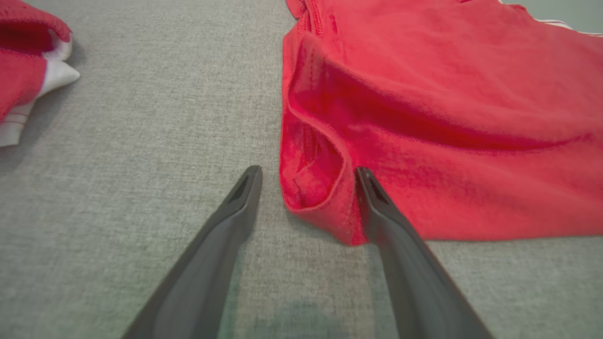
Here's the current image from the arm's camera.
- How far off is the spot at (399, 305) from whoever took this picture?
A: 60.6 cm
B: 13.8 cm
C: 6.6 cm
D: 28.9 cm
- C: 6.6 cm
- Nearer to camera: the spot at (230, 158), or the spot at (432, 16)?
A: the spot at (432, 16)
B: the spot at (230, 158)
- B: the spot at (230, 158)
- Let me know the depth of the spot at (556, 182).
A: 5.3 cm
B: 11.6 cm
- B: 11.6 cm
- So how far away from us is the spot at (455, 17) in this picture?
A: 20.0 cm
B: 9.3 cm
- A: 20.0 cm
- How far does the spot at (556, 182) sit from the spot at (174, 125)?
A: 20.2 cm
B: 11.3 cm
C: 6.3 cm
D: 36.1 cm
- A: 20.2 cm
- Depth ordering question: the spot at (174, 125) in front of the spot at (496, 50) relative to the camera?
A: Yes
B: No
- A: Yes
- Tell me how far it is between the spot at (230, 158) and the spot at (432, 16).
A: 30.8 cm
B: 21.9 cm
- B: 21.9 cm
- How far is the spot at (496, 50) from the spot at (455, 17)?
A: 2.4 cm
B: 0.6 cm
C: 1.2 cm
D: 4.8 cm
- D: 4.8 cm
